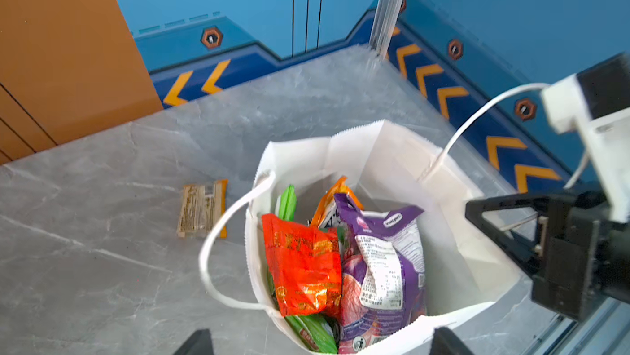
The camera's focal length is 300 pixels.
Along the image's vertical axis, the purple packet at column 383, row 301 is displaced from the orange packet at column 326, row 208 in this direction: down.
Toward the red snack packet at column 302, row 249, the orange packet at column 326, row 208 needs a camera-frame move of 2.2 cm to the left, 3.0 cm down and 5.3 cm back.
